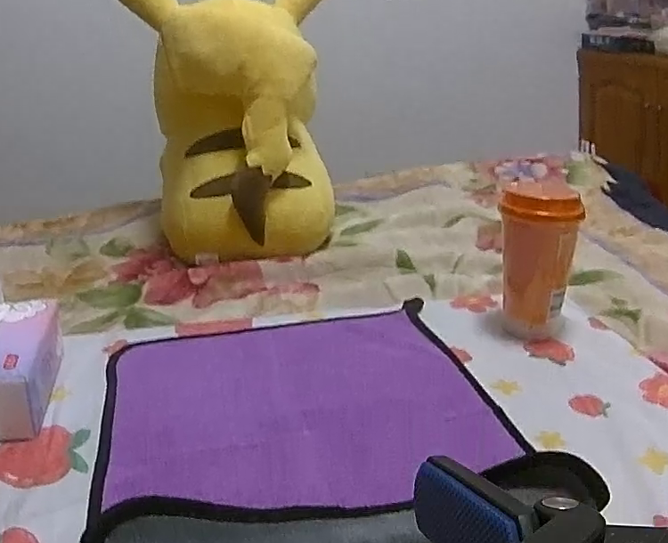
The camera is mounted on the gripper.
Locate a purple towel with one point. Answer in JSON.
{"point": [289, 405]}
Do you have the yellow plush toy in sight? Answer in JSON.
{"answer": true}
